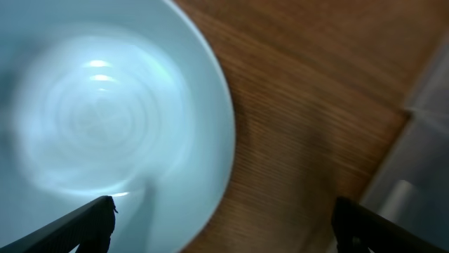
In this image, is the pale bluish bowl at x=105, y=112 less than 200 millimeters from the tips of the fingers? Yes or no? Yes
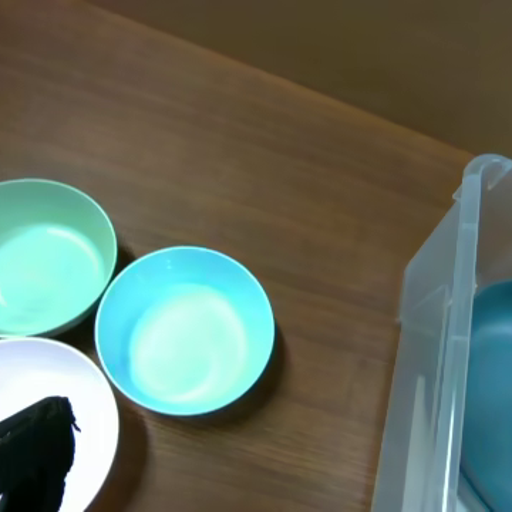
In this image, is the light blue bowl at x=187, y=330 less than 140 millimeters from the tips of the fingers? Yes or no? No
